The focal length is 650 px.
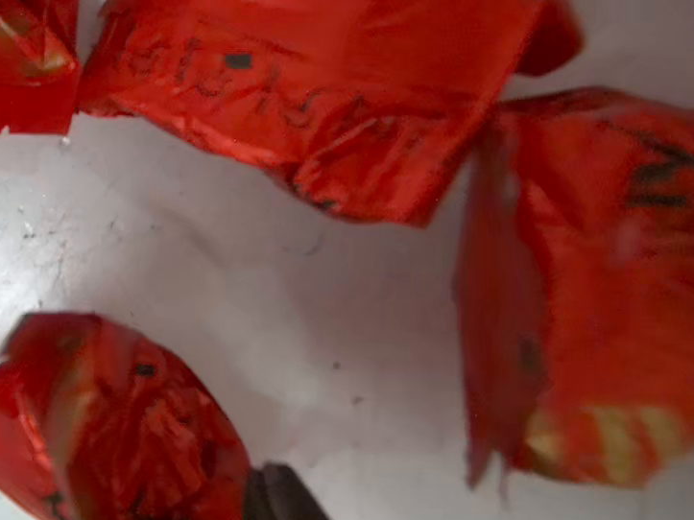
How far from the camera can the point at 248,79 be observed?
0.359ft

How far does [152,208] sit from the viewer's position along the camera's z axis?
0.141 meters

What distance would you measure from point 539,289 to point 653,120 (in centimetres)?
3.0

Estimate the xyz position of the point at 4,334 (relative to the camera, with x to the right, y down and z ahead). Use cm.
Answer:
(-7.8, 1.8, 14.0)

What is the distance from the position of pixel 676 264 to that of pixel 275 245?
0.219ft

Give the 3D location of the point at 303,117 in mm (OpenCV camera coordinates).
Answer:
(-7, -22, 110)

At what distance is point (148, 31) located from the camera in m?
0.111

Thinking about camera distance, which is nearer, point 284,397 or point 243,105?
point 243,105

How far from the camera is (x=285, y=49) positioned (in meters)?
0.109

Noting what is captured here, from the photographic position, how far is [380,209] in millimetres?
109

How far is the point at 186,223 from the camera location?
5.65 inches

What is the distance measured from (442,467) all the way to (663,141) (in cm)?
7.7

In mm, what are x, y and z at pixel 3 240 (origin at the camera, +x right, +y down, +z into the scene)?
(-78, -2, 137)

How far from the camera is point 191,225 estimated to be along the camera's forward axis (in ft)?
0.471

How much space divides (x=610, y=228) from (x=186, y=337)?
0.081 metres

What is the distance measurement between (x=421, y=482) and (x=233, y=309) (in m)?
0.051

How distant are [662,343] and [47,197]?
11.2 centimetres

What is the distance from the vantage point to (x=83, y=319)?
0.140 metres

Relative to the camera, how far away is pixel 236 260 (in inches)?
5.77

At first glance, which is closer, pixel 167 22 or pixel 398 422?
pixel 167 22

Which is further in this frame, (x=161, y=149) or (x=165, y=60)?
(x=161, y=149)
